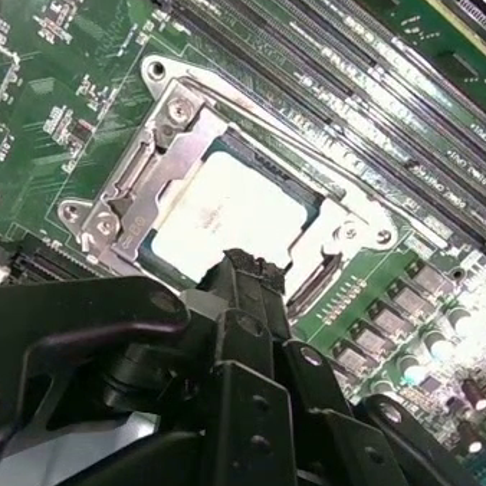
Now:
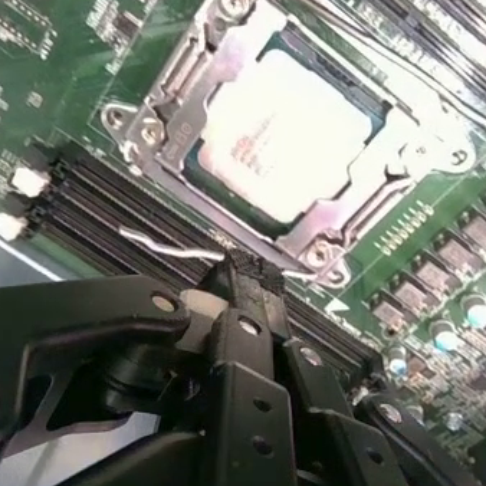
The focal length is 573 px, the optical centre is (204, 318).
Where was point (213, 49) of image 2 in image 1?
[162, 151]
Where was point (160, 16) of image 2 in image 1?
[111, 123]
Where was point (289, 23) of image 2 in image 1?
[230, 129]
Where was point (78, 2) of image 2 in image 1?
[34, 111]
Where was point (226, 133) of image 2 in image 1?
[177, 223]
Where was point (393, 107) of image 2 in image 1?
[325, 197]
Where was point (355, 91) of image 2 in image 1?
[291, 184]
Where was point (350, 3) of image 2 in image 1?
[281, 111]
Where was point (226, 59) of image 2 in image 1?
[174, 160]
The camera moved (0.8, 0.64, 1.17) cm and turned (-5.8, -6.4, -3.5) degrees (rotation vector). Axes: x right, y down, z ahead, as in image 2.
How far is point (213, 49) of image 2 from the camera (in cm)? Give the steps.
Match in image 1: (162, 151)
Lens distortion: small
With the camera's turn undone = (162, 151) rotated by (5.8, 6.4, 3.5) degrees = (238, 86)
Shift in y = 86 - 49 = 37 px
Pixels from centre = 86 - 318 = -232 px
Depth = (focal length · move down - pixels from centre · move ahead) / shift = (573 · 0.64 - (-232) · 1.17) / 37 = (366.72 - (-271.44)) / 37 = 638.16 / 37 = 17.2 cm
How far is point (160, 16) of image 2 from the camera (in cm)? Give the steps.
Match in image 1: (111, 123)
Lens distortion: small
With the camera's turn undone = (111, 123) rotated by (5.8, 6.4, 3.5) degrees = (188, 55)
Shift in y = 55 - 16 = 39 px
Pixels from centre = 55 - 318 = -263 px
Depth = (focal length · move down - pixels from centre · move ahead) / shift = (573 · 0.64 - (-263) · 1.17) / 39 = (366.72 - (-307.71)) / 39 = 674.43 / 39 = 17.3 cm
